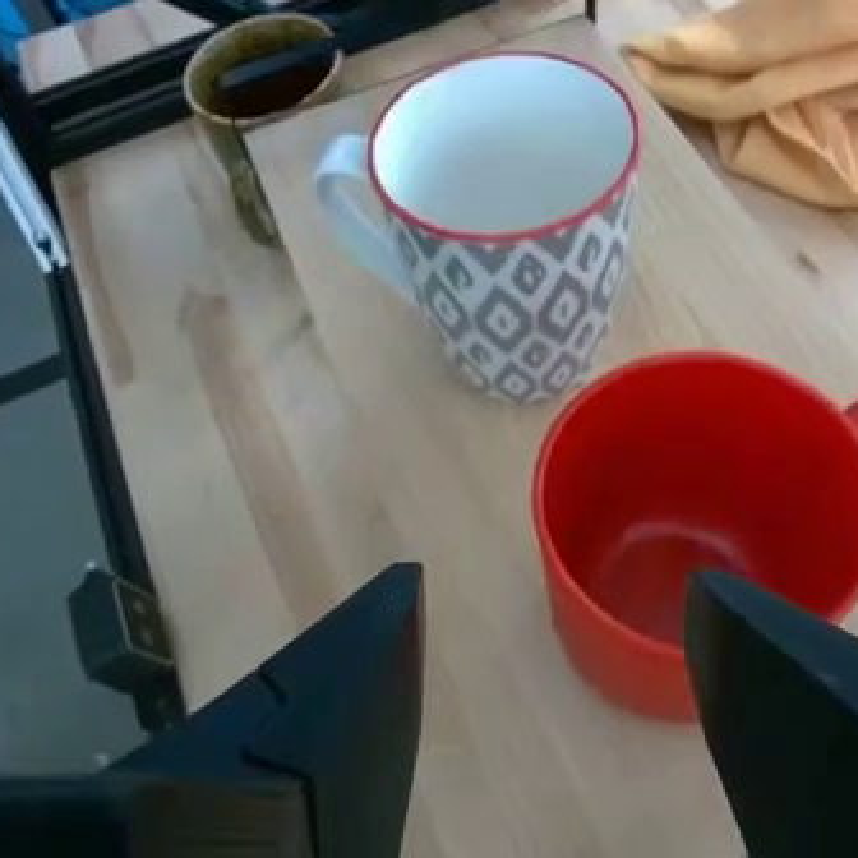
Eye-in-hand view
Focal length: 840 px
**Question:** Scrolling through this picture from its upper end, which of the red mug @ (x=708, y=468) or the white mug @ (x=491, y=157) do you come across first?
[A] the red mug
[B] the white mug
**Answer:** B

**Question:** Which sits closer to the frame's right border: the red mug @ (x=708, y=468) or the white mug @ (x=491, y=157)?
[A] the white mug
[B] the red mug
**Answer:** B

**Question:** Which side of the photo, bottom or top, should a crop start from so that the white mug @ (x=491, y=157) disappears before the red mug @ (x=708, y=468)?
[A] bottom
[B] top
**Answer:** B

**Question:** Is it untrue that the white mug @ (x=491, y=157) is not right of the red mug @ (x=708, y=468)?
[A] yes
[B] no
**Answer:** B

